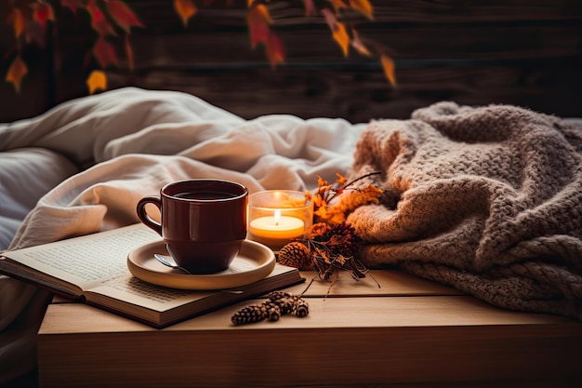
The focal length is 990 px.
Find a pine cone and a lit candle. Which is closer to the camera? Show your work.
Pine cone: at (257, 314), depth ≈ 96.8 cm
Lit candle: at (276, 229), depth ≈ 115.8 cm
Depths: 96.8 < 115.8
Closer to the camera: pine cone
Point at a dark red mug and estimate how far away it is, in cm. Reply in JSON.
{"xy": [200, 222], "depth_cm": 99.3}
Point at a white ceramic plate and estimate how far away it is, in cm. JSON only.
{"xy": [230, 277], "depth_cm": 99.1}
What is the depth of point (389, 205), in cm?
115.9
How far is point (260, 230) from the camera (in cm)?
116.6
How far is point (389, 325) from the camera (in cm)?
96.6
